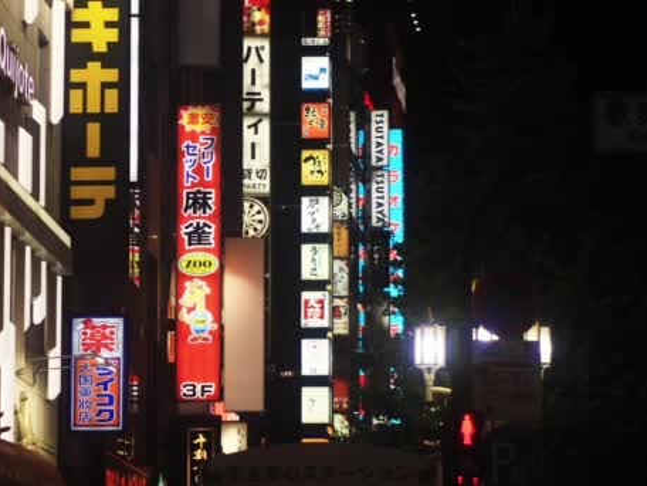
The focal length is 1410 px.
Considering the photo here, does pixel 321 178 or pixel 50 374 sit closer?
pixel 50 374

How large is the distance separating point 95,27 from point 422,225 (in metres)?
13.3

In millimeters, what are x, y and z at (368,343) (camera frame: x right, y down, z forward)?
(1743, 3903, 55028)

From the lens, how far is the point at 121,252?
76.2 ft

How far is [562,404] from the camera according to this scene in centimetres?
3370

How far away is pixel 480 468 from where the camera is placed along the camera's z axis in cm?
1372

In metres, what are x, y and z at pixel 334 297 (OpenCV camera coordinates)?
(0.41, 2.09, 53.82)

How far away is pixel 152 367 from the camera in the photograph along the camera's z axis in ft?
106

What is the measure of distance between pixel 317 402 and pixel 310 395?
0.36 m

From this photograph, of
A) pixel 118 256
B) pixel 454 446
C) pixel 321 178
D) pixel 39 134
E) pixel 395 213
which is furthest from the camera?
pixel 395 213

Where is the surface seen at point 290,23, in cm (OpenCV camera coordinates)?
(-135, -884, 5686)

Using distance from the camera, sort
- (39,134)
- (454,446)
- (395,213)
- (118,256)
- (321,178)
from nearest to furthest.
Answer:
(454,446)
(39,134)
(118,256)
(321,178)
(395,213)

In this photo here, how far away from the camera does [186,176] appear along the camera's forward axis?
3053 cm

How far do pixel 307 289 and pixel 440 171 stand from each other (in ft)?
54.4

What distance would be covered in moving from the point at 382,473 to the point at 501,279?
2438mm

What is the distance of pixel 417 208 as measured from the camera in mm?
33814

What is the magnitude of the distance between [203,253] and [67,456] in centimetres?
824

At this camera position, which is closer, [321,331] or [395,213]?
[321,331]

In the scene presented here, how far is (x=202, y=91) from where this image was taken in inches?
1673

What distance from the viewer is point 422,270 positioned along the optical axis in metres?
34.9

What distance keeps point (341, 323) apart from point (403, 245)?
61.6ft

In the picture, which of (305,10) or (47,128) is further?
(305,10)

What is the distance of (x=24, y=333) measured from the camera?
739 inches
